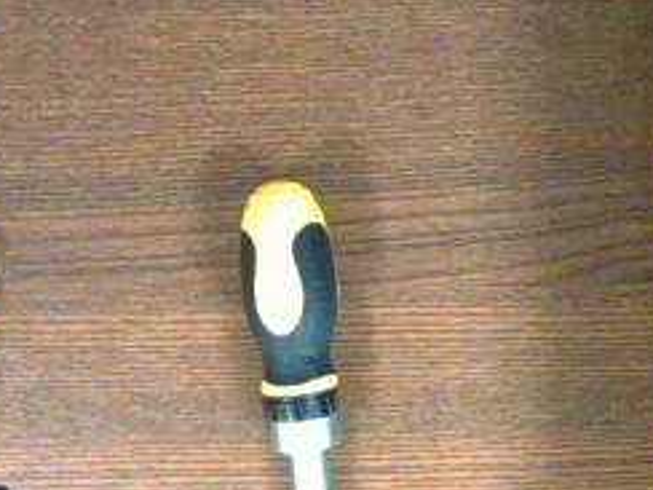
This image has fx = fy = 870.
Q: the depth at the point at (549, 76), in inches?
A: That's 11.7 in.
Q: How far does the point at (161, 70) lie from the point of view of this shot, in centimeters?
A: Its depth is about 30.8 cm.
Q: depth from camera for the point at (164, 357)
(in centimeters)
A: I'd say 30.3 cm.
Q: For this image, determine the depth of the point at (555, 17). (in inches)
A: 11.8 in from the camera.
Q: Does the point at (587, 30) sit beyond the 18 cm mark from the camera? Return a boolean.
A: True
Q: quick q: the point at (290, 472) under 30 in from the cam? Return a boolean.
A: True
